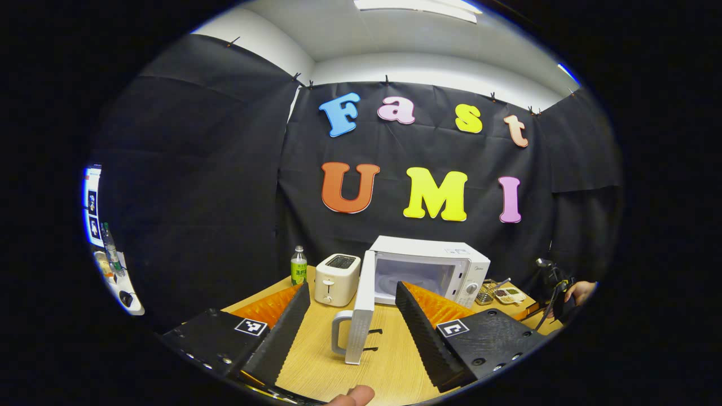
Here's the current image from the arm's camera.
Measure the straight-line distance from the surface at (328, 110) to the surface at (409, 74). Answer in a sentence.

The direct distance between the surface at (328, 110) and the surface at (409, 74) works out to 65.2 cm.

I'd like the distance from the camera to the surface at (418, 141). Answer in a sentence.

From the viewpoint of this photo, the surface at (418, 141) is 88.0 cm away.

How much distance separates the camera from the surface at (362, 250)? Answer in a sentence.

The surface at (362, 250) sits 88.8 cm from the camera.

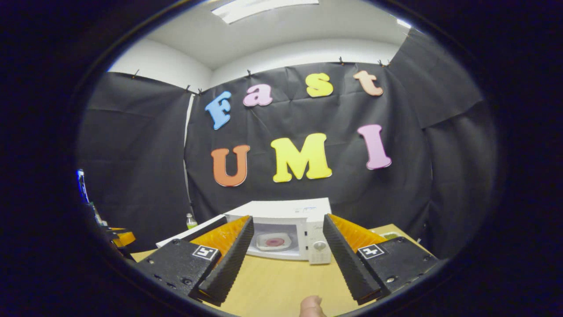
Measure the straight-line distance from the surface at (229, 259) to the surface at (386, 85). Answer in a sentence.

The direct distance between the surface at (229, 259) and the surface at (386, 85) works out to 127.1 cm.

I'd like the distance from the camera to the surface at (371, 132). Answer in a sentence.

From the viewpoint of this photo, the surface at (371, 132) is 73.1 cm away.

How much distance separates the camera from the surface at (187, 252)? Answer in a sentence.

The surface at (187, 252) sits 5.7 cm from the camera.

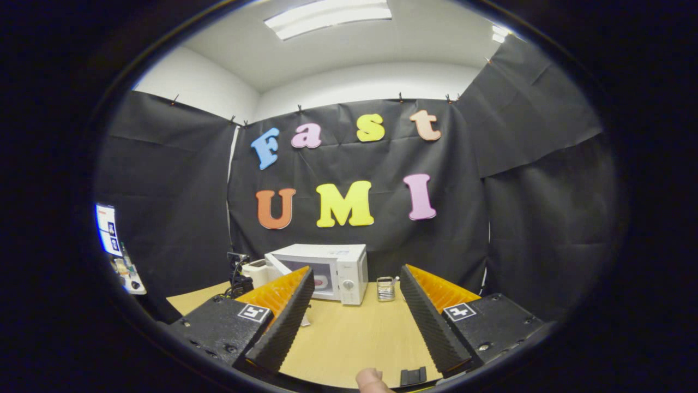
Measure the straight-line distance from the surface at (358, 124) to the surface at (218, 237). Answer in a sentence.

The direct distance between the surface at (358, 124) and the surface at (218, 237) works out to 139.4 cm.

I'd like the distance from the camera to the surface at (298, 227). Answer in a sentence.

From the viewpoint of this photo, the surface at (298, 227) is 109.4 cm away.

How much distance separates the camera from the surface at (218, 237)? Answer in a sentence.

The surface at (218, 237) sits 101.6 cm from the camera.

